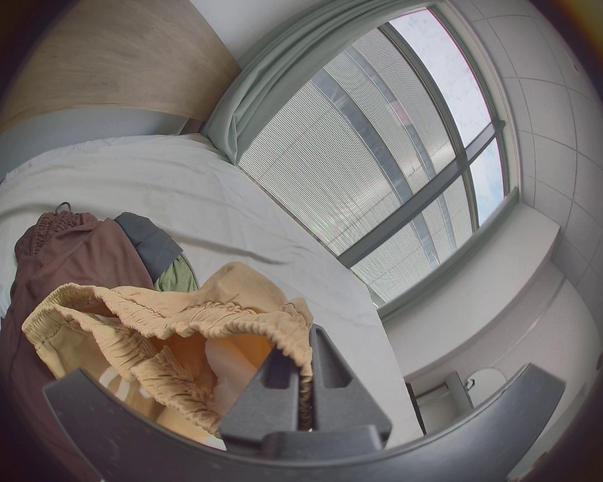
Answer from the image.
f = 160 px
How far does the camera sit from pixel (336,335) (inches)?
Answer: 23.4 inches
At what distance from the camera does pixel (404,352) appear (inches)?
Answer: 57.2 inches
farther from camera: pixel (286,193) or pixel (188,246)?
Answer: pixel (286,193)
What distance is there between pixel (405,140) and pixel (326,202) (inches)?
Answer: 33.5 inches
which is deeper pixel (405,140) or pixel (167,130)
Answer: pixel (405,140)
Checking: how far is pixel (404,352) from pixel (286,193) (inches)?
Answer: 83.8 inches
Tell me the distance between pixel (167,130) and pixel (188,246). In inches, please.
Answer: 32.6 inches
